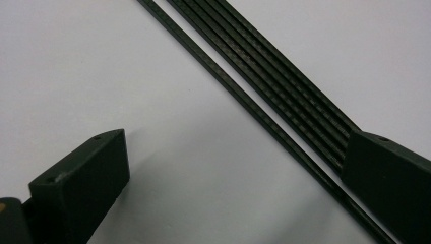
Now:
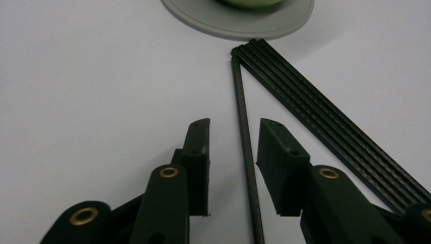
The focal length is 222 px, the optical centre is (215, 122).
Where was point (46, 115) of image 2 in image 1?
out of view
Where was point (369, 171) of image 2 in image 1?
[280, 95]
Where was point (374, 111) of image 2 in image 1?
[305, 36]
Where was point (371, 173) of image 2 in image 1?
[282, 97]
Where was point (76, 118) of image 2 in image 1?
out of view
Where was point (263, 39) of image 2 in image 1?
out of view
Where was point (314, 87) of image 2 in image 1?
[235, 10]
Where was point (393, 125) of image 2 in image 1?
[325, 51]
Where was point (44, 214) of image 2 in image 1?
out of view
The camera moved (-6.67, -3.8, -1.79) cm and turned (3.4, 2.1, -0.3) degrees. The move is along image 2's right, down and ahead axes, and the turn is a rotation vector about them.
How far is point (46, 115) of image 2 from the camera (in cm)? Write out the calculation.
Same point in image 1: out of view, so can't triangulate
Depth by eye: about 14.0 cm
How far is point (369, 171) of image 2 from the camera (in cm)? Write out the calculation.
Same point in image 1: (280, 95)
Lens distortion: small
Corrected for the turn = (280, 95) rotated by (-3.4, -2.1, 0.3) degrees = (271, 109)
Shift in x = 271 - 369 = -98 px
Pixels from centre = 271 - 215 = 56 px
Depth = (focal length * move right - pixels from centre * move ahead) / shift = (222 * (-6.67) - 56 * (-1.79)) / (-98) = (-1480.74 - (-100.24)) / (-98) = -1380.5 / (-98) = 14.1 cm
